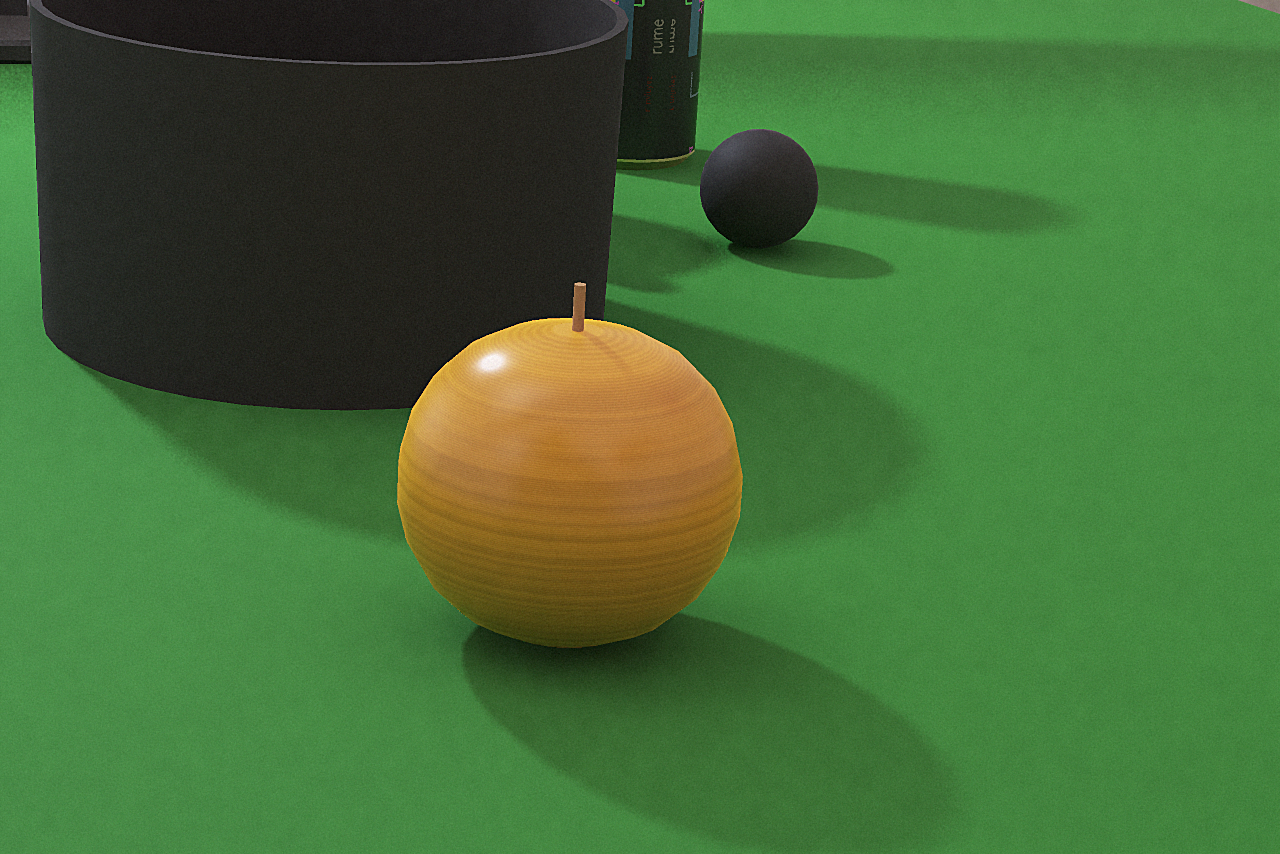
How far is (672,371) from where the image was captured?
575 mm

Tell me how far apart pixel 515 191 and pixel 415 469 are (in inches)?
6.99

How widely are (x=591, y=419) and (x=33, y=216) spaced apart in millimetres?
399

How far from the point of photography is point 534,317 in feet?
2.475

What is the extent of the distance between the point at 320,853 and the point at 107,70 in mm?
291

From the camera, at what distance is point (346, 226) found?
716 millimetres

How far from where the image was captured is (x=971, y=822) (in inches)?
20.69

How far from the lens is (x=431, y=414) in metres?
0.573

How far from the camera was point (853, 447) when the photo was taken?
73.0cm

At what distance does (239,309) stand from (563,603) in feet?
0.644

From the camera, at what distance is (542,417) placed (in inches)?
21.97

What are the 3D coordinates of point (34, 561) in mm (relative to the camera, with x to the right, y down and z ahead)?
(-138, 31, 622)

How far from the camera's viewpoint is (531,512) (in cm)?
55.6

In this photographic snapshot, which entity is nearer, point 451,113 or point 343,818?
point 343,818

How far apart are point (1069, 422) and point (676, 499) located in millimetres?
228

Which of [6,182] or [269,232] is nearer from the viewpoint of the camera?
[269,232]

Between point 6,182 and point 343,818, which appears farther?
point 6,182

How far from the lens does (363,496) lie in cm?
67.3

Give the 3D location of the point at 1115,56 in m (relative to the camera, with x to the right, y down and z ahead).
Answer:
(0.224, -0.174, 1.281)

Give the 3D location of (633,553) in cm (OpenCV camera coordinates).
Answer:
(-0.1, 2.6, 56.0)

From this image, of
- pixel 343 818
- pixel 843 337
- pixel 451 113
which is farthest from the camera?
pixel 843 337

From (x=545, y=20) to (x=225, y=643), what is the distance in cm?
31.1

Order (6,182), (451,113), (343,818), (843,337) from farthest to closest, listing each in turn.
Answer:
(6,182)
(843,337)
(451,113)
(343,818)
